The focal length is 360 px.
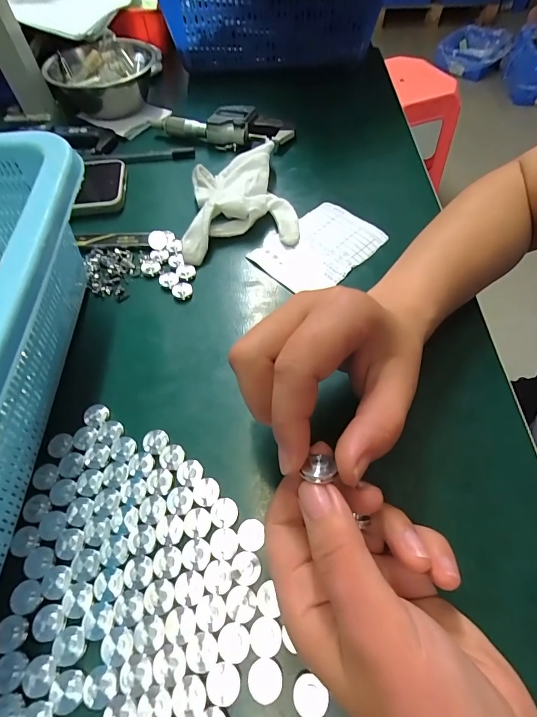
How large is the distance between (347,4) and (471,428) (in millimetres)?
475

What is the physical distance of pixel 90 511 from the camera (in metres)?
0.205

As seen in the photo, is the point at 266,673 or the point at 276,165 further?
the point at 276,165

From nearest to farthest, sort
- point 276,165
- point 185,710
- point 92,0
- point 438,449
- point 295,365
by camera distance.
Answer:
point 295,365
point 185,710
point 438,449
point 276,165
point 92,0

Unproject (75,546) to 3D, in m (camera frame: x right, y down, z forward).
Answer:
(-0.106, 0.103, 0.196)

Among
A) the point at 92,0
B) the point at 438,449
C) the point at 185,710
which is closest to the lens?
the point at 185,710

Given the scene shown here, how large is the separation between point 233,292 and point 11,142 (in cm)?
17.0

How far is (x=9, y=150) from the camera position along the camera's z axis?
0.228m

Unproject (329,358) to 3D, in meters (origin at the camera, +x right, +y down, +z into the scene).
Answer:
(0.024, 0.000, 0.139)

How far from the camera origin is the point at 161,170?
384 millimetres

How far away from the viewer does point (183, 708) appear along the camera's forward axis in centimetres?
16.0

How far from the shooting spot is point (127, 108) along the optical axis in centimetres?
42.8

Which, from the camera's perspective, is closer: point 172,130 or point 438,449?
point 438,449

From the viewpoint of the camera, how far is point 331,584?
0.115m

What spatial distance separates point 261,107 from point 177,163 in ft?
0.391

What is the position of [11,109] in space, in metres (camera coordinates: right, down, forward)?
(-0.323, -0.312, 0.449)

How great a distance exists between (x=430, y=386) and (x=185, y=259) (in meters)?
0.214

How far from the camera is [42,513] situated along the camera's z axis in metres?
0.206

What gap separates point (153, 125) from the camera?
0.422m

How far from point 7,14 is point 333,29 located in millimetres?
371

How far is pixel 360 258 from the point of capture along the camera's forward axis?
304 mm

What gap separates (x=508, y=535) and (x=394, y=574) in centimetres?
8.9

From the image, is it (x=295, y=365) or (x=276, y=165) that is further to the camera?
(x=276, y=165)
